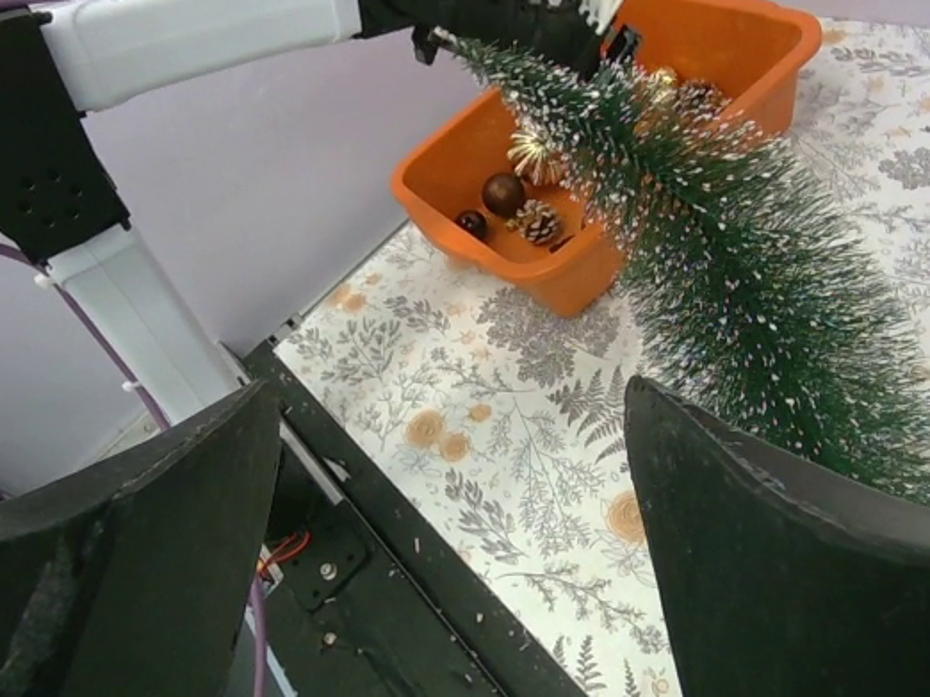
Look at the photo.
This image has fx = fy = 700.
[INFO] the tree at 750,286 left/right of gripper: Right.
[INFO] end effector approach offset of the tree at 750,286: 8.9 cm.
